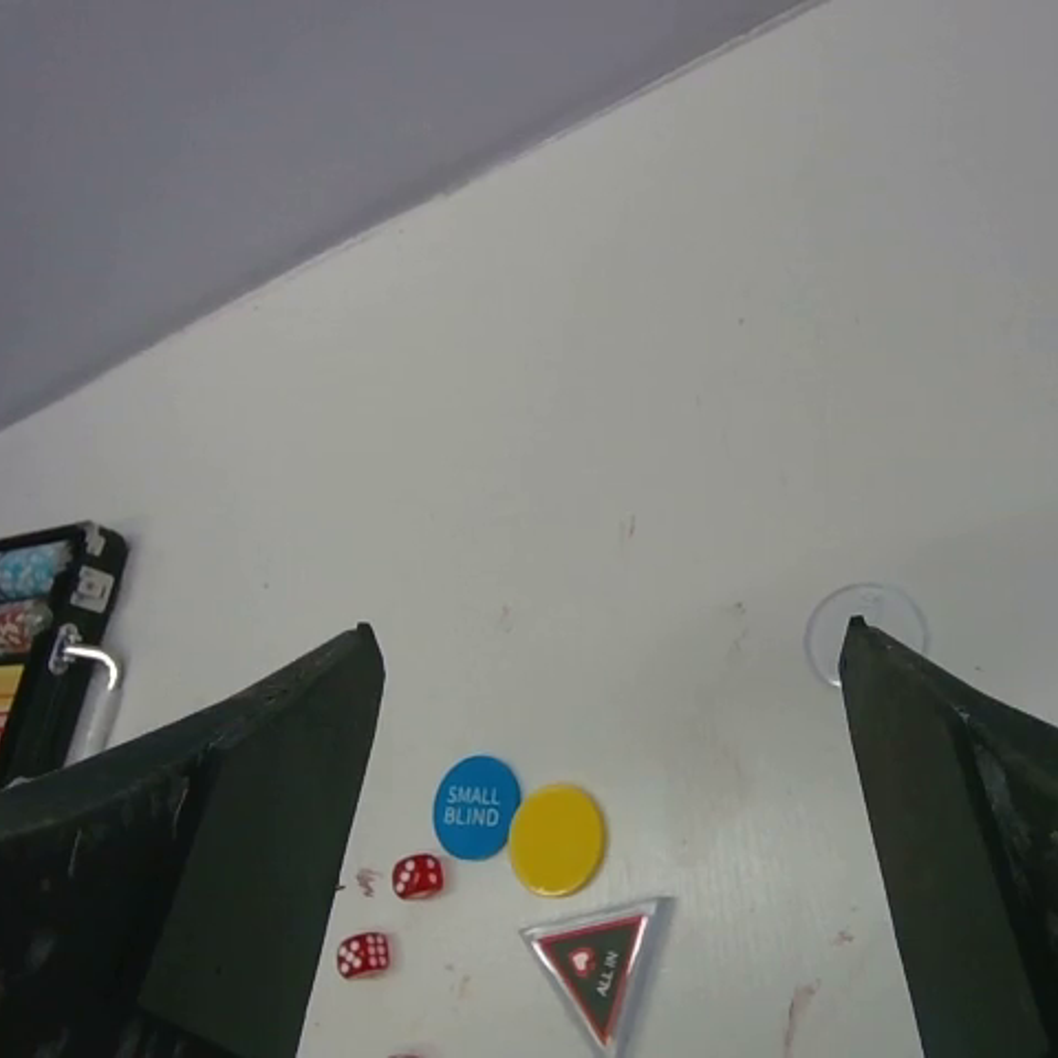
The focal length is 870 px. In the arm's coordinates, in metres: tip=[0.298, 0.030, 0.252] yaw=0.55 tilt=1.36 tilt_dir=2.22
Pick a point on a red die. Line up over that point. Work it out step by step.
Red die: pixel (415, 871)
Where the gripper would land: (903, 824)
Offset right in the picture ≈ -0.234 m
Offset up in the picture ≈ -0.005 m
Picture right, in the arm's axes = (cos(yaw), sin(yaw)) = (cos(0.55), sin(0.55)) = (0.853, 0.523)
Picture up, in the arm's axes = (-sin(yaw), cos(yaw)) = (-0.523, 0.853)
Move = offset right × picture right + offset up × picture up = -0.234 × (0.853, 0.523) + (-0.005) × (-0.523, 0.853) = (-0.197, -0.127) m
Goal = tip + move = (0.298, 0.030) + (-0.197, -0.127) = (0.101, -0.097) m
Length of the move = √((-0.197)² + (-0.127)²) = 0.234 m
Lined up to begin with (within 0.02 m)? 0.234 ≥ 0.02, so no
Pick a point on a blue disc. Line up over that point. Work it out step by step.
Blue disc: pixel (479, 794)
Where the gripper would land: (903, 824)
Offset right in the picture ≈ -0.201 m
Offset up in the picture ≈ 0.030 m
Picture right, in the arm's axes = (cos(yaw), sin(yaw)) = (cos(0.55), sin(0.55)) = (0.853, 0.523)
Picture up, in the arm's axes = (-sin(yaw), cos(yaw)) = (-0.523, 0.853)
Move = offset right × picture right + offset up × picture up = -0.201 × (0.853, 0.523) + 0.030 × (-0.523, 0.853) = (-0.187, -0.080) m
Goal = tip + move = (0.298, 0.030) + (-0.187, -0.080) = (0.111, -0.050) m
Length of the move = √((-0.187)² + (-0.080)²) = 0.203 m
Lined up to begin with (within 0.02 m)? 0.203 ≥ 0.02, so no
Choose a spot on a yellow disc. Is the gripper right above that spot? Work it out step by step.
Yellow disc: pixel (558, 825)
Where the gripper would land: (903, 824)
Offset right in the picture ≈ -0.156 m
Offset up in the picture ≈ 0.011 m
Picture right, in the arm's axes = (cos(yaw), sin(yaw)) = (cos(0.55), sin(0.55)) = (0.853, 0.523)
Picture up, in the arm's axes = (-sin(yaw), cos(yaw)) = (-0.523, 0.853)
Move = offset right × picture right + offset up × picture up = -0.156 × (0.853, 0.523) + 0.011 × (-0.523, 0.853) = (-0.139, -0.072) m
Goal = tip + move = (0.298, 0.030) + (-0.139, -0.072) = (0.159, -0.042) m
Length of the move = √((-0.139)² + (-0.072)²) = 0.157 m
Lined up (within 0.02 m)? 0.157 ≥ 0.02, so no
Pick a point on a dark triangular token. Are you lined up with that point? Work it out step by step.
Dark triangular token: pixel (591, 957)
Where the gripper would land: (903, 824)
Offset right in the picture ≈ -0.135 m
Offset up in the picture ≈ -0.045 m
Picture right, in the arm's axes = (cos(yaw), sin(yaw)) = (cos(0.55), sin(0.55)) = (0.853, 0.523)
Picture up, in the arm's axes = (-sin(yaw), cos(yaw)) = (-0.523, 0.853)
Move = offset right × picture right + offset up × picture up = -0.135 × (0.853, 0.523) + (-0.045) × (-0.523, 0.853) = (-0.092, -0.109) m
Goal = tip + move = (0.298, 0.030) + (-0.092, -0.109) = (0.206, -0.079) m
Length of the move = √((-0.092)² + (-0.109)²) = 0.143 m
Lined up (within 0.02 m)? 0.143 ≥ 0.02, so no
